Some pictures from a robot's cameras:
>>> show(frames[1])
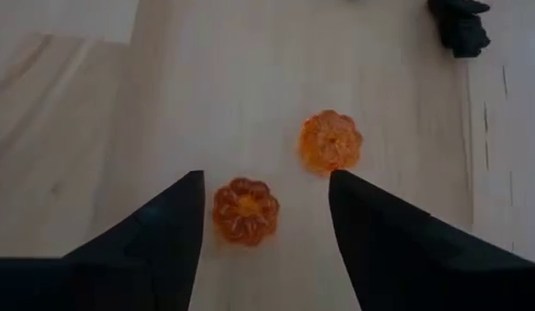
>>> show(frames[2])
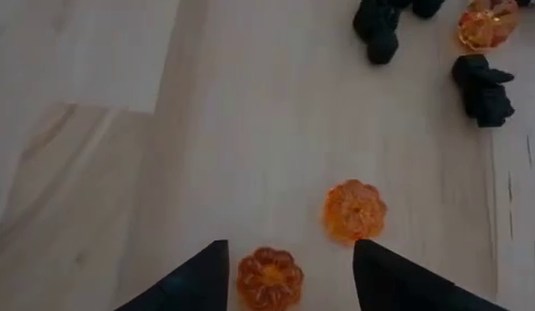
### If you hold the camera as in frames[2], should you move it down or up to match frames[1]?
Down.

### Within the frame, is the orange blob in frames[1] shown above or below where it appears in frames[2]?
Above.

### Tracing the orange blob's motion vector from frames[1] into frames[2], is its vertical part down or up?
Down.

